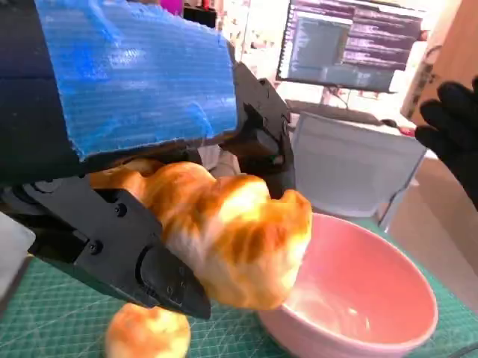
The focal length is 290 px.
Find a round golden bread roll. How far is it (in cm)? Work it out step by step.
Pixel: (157, 332)
Opposite edges: (107, 330), (190, 330)
Apparent size = 190 - 107 = 83 px
Actual size ~ 7.3 cm
Depth = focal length * actual size / apparent size = 290 * 7.3 / 83 = 25.5 cm
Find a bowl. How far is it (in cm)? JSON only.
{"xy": [361, 301], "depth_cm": 35.7}
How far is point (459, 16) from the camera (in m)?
2.542
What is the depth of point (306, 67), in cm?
109.8
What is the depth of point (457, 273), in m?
1.588
